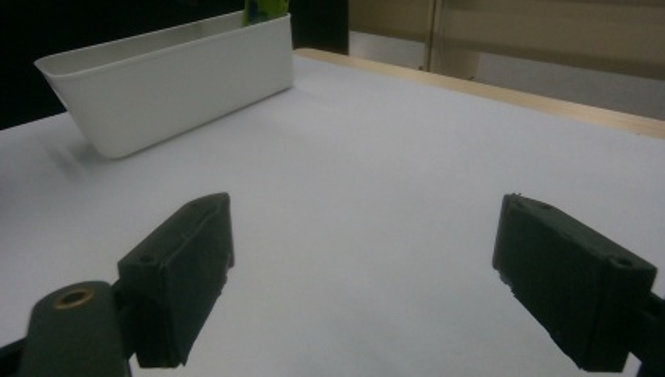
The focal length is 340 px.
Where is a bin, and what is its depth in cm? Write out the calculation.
Pixel: (171, 77)
Edges: (68, 110), (292, 57)
Size in pixels = √((292 - 68)² + (110 - 57)²) = 230 px
True size ≈ 26.0 cm
Depth = focal length · true size / size in pixels = 340 · 26.0 / 230 = 38.4 cm
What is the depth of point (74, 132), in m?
0.425
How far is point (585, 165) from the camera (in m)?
0.300
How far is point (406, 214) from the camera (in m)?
0.268
